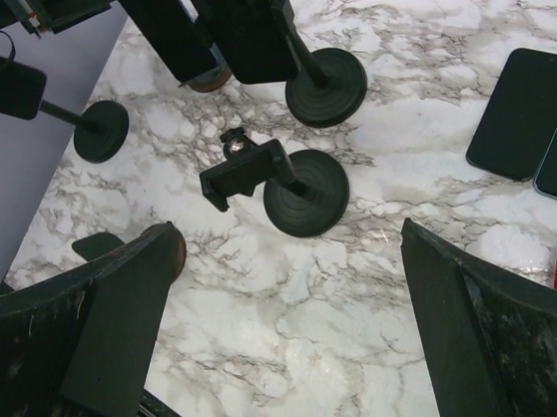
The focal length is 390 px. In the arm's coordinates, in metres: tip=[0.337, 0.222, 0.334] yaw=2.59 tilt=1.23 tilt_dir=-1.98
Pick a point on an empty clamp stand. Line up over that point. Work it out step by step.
Empty clamp stand: at (244, 170)
Where the gripper would land: (405, 283)
Error right in the image ≈ -0.094 m
Error up in the image ≈ 0.080 m
Image right, in the arm's axes = (cos(yaw), sin(yaw)) = (cos(2.59), sin(2.59)) = (-0.852, 0.524)
Image up, in the arm's axes = (-sin(yaw), cos(yaw)) = (-0.524, -0.852)
Move = error right · image right + error up · image up = -0.094 · (-0.852, 0.524) + 0.080 · (-0.524, -0.852) = (0.038, -0.117) m
Goal = tip + move = (0.337, 0.222) + (0.038, -0.117) = (0.375, 0.105) m
Length of the move = √(0.038² + (-0.117)²) = 0.123 m
Lined up already (within 0.02 m)? 0.123 ≥ 0.02, so no
